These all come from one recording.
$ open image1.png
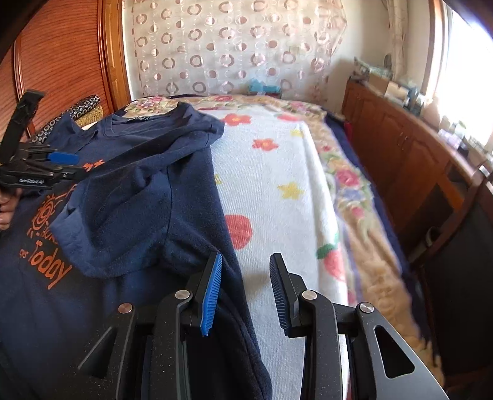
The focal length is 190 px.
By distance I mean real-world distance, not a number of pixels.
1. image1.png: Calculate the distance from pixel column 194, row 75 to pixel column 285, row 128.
1935 millimetres.
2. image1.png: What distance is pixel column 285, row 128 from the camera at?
277 millimetres.
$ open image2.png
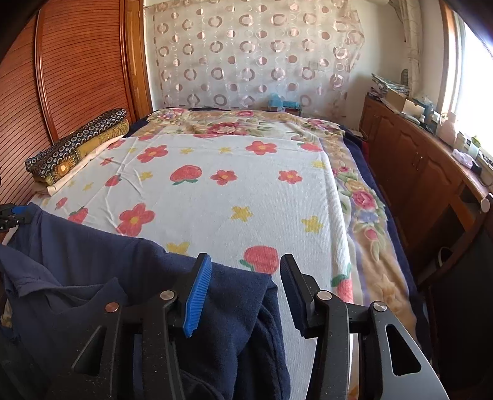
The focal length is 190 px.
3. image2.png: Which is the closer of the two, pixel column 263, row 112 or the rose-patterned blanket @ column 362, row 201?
The rose-patterned blanket @ column 362, row 201.
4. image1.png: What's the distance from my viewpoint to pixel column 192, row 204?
150 millimetres.
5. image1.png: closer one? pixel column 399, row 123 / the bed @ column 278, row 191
The bed @ column 278, row 191.
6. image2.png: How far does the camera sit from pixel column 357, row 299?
360 millimetres.
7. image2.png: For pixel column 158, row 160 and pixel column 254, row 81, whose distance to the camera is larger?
Pixel column 254, row 81.
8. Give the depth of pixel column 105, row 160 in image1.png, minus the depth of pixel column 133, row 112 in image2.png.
-966 millimetres.
